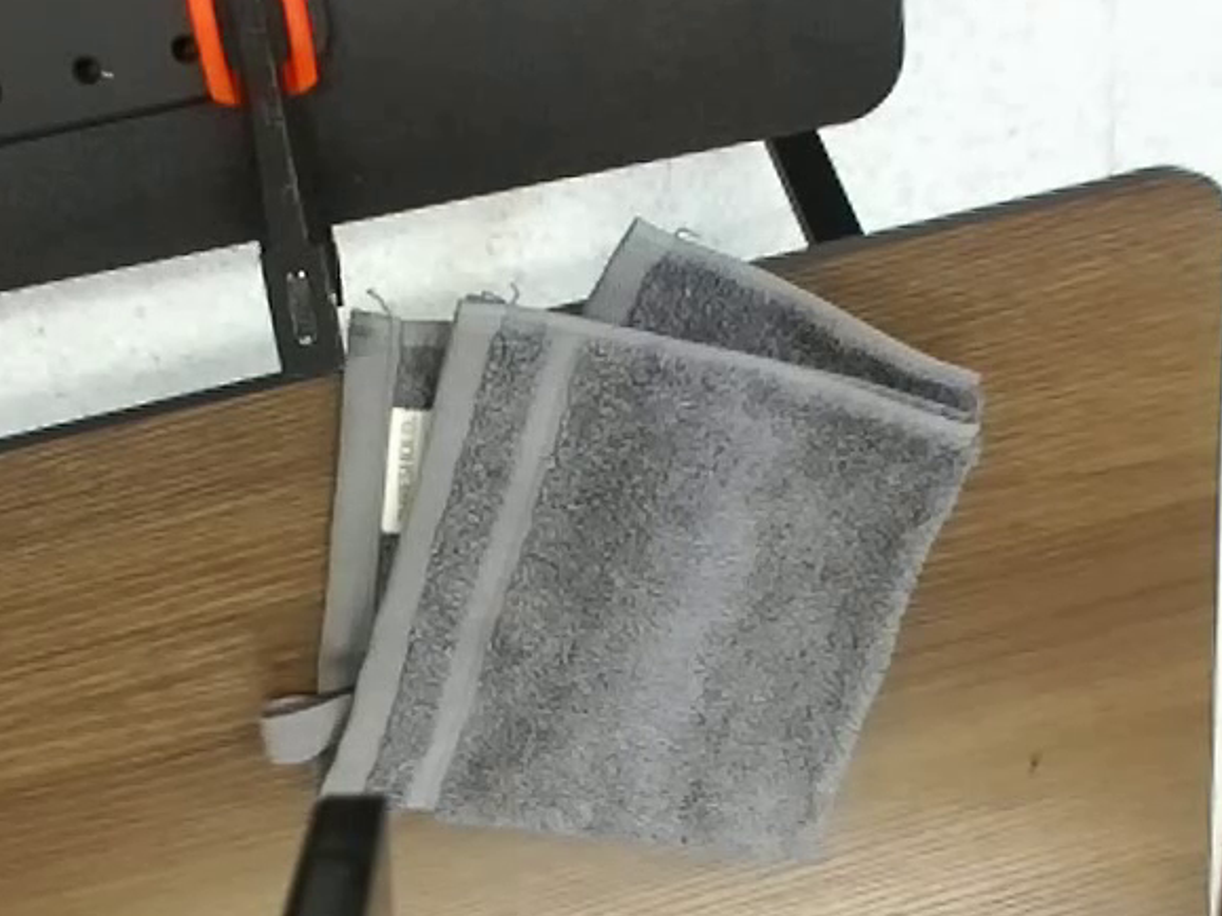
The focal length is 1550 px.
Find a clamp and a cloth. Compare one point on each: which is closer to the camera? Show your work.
Clamp: pixel (283, 195), depth ≈ 38.7 cm
Cloth: pixel (680, 594), depth ≈ 46.2 cm
Depths: 38.7 < 46.2
Closer to the camera: clamp
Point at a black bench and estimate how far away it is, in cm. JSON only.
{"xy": [596, 24], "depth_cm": 41.4}
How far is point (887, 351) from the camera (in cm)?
45.0
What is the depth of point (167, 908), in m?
0.528
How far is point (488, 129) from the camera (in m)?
0.423
